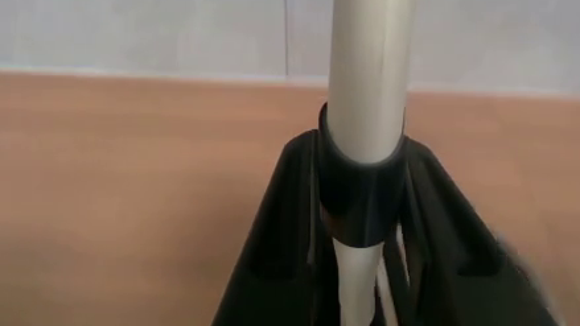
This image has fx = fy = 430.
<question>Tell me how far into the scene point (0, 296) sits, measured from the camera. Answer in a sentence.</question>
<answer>The depth of point (0, 296) is 414 millimetres.</answer>
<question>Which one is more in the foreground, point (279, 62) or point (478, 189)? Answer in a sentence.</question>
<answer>Of the two, point (279, 62) and point (478, 189), the one nearest the camera is point (478, 189).</answer>
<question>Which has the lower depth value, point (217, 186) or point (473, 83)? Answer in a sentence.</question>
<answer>In the depth comparison of point (217, 186) and point (473, 83), the closer one is point (217, 186).</answer>
